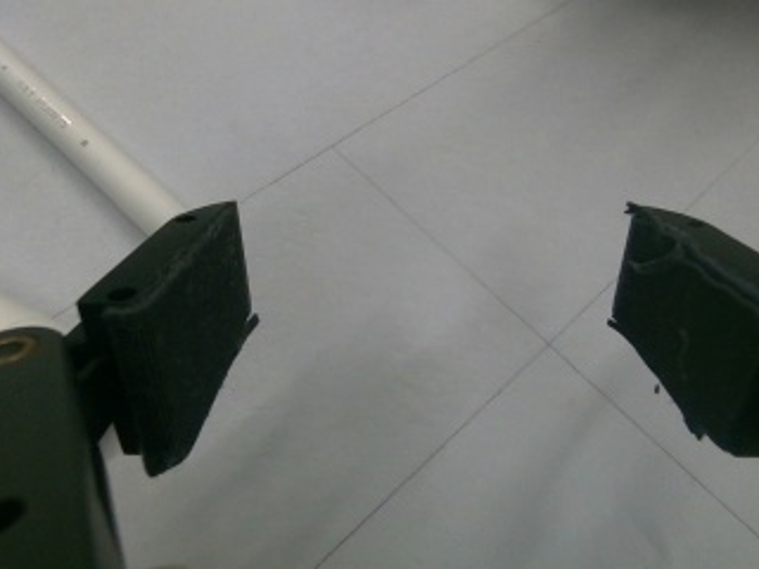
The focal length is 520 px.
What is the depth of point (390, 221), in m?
0.155
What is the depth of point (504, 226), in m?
0.155
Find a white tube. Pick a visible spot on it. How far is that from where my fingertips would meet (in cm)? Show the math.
Where the fingertips would meet: at (421, 262), depth ≈ 10.8 cm
White tube: at (117, 174), depth ≈ 14.6 cm
Ahead = object depth − fingertip depth = 14.6 − 10.8 = 3.8 cm
Right of the fingertips ≈ -8.5 cm
Down from the fingertips ≈ -2.7 cm
Total distance = √(ahead² + right² + down²) = √(3.8² + (-8.5)² + (-2.7)²) = 9.7 cm
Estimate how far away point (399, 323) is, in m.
0.138
